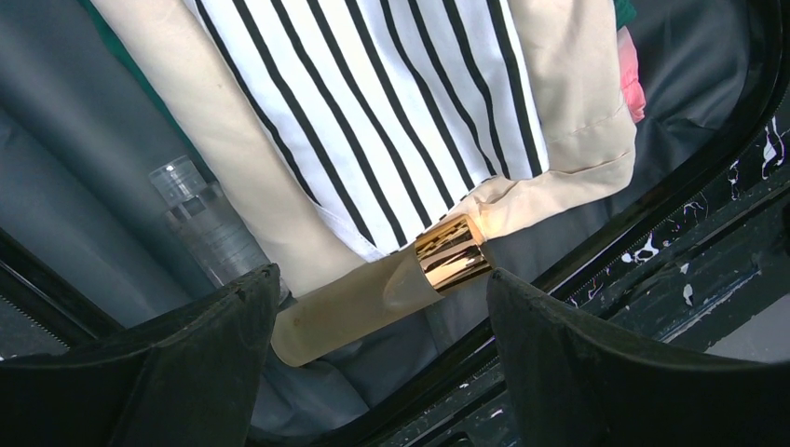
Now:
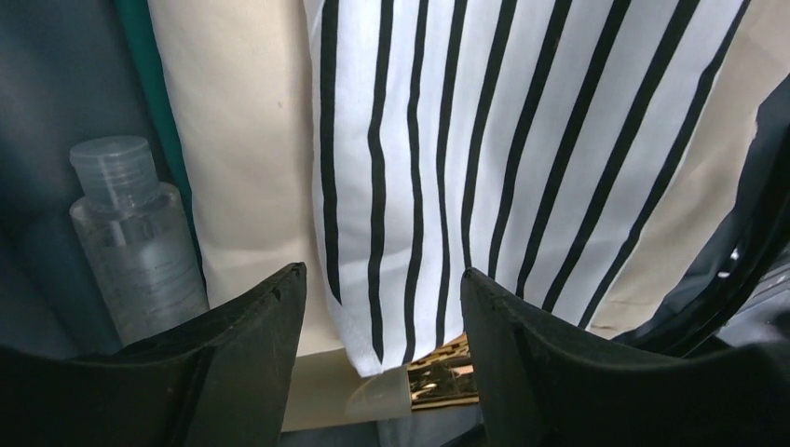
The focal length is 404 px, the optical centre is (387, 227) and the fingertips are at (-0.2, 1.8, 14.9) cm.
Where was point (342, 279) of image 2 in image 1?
[312, 187]
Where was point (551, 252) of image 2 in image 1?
[474, 105]
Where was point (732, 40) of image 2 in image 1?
out of view
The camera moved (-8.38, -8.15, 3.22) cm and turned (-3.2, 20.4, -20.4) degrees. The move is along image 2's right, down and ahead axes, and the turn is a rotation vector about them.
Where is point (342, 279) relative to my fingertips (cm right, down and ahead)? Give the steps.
Match in image 1: (312, 187)
Lens distortion: small
Corrected for the turn = (312, 187) rotated by (3.2, -20.4, 20.4) degrees = (174, 102)
Disparity in y = 102 - 279 = -177 px
Pixels from centre = 102 - 227 = -125 px
Depth = (focal length · move down - pixels from centre · move ahead) / disparity = (404 · (-8.15) - (-125) · 3.22) / (-177) = (-3292.6 - (-402.5)) / (-177) = -2890.1 / (-177) = 16.3 cm
Right of the camera = (x - centre x) · depth / focal length = (342 - 387) · 16.3 / 404 = -1.8 cm
Down from the camera = (y - centre y) · depth / focal length = (279 - 227) · 16.3 / 404 = 2.1 cm
From the fingertips = (right, down, depth) - fingertips = (-1.8, 2.1, 16.3) - (-0.2, 1.8, 14.9) = (-1.6, 0.3, 1.4) cm
If I closed now, would that point be between the fingertips? maybe
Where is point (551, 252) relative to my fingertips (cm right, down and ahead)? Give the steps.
Match in image 1: (474, 105)
Lens distortion: small
Corrected for the turn = (474, 105) rotated by (3.2, -20.4, 20.4) degrees = (372, 97)
Disparity in x = 372 - 551 = -179 px
Pixels from centre = 372 - 387 = -15 px
Depth = (focal length · move right - pixels from centre · move ahead) / disparity = (404 · (-8.38) - (-15) · 3.22) / (-179) = (-3385.52 - (-48.3)) / (-179) = -3337.22 / (-179) = 18.6 cm
Right of the camera = (x - centre x) · depth / focal length = (551 - 387) · 18.6 / 404 = 7.6 cm
Down from the camera = (y - centre y) · depth / focal length = (252 - 227) · 18.6 / 404 = 1.2 cm
From the fingertips = (right, down, depth) - fingertips = (7.6, 1.2, 18.6) - (-0.2, 1.8, 14.9) = (7.8, -0.6, 3.7) cm
If I closed now, would that point be between the fingertips? no
